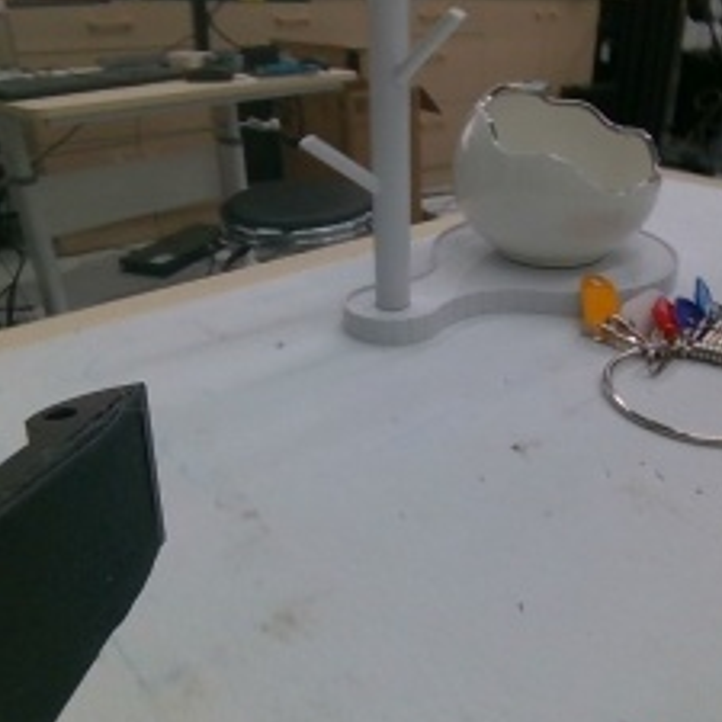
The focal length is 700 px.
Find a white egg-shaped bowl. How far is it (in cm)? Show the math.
Location: (553, 168)
Opposite edges: (456, 150), (645, 213)
Apparent span = sqrt((645 - 456)^2 + (213 - 150)^2) = 199 px
True span: about 12.2 cm
Distance from the camera = focal length * true span / apparent span = 700 * 12.2 / 199 = 42.9 cm
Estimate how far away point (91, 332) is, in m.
0.391
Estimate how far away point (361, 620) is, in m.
0.208
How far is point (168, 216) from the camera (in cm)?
200.4
